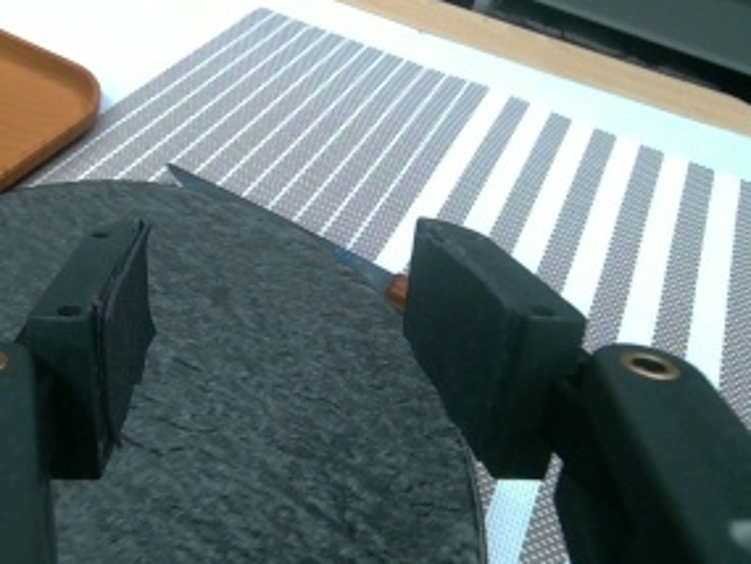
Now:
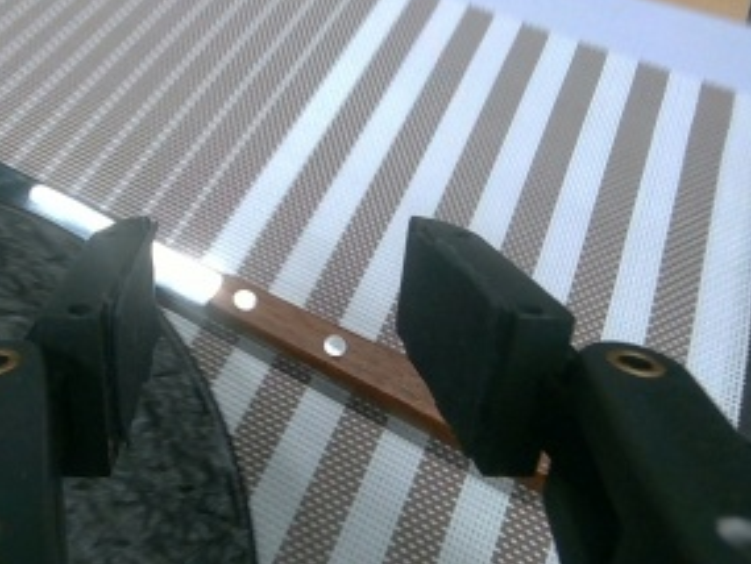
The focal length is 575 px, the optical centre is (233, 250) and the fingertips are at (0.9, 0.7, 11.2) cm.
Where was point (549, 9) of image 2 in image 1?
[615, 120]
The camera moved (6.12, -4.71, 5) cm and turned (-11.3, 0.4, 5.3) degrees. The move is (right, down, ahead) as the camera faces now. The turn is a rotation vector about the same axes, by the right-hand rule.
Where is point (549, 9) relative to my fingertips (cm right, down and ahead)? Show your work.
Same point in image 1: (615, 120)
Lens distortion: small
Corrected for the turn = (615, 120) rotated by (11.3, -0.4, -5.3) degrees = (617, -44)
Disparity in x = 617 − 549 = 68 px
Pixels from centre = 617 − 233 = 384 px
Depth = (focal length × move right − pixels from centre × move ahead) ÷ disparity = (575 × 6.12 − 384 × 5) ÷ 68 = (3519 − 1920) ÷ 68 = 1599 ÷ 68 = 23.5 cm
Right of the camera ≈ 13.1 cm
Down from the camera ≈ -10.0 cm
From the fingertips = (right, down, depth) − fingertips = (13.1, -10.0, 23.5) − (0.9, 0.7, 11.2) = (12.2, -10.7, 12.3) cm
If I closed now, would that point be between the fingertips? no
